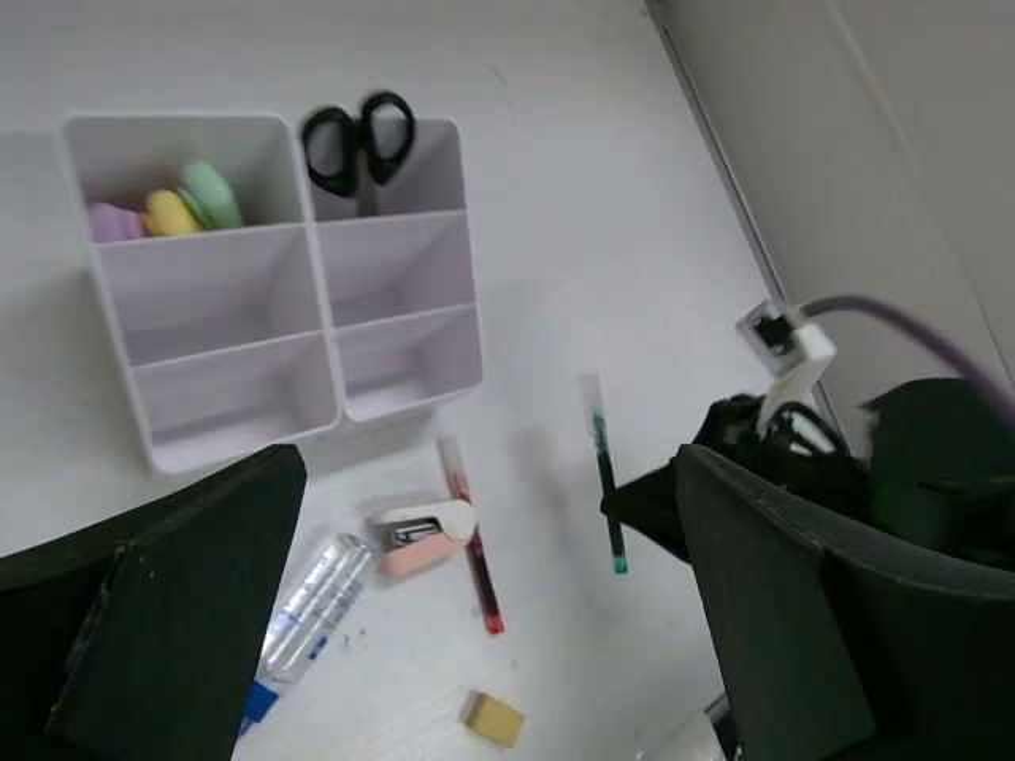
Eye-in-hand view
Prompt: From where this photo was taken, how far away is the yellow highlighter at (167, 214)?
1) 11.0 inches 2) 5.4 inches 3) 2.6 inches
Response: 1

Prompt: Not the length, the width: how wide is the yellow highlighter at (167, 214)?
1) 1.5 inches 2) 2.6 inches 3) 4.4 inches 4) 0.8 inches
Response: 4

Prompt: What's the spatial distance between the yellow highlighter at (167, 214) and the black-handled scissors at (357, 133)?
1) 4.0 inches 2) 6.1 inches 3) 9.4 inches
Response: 1

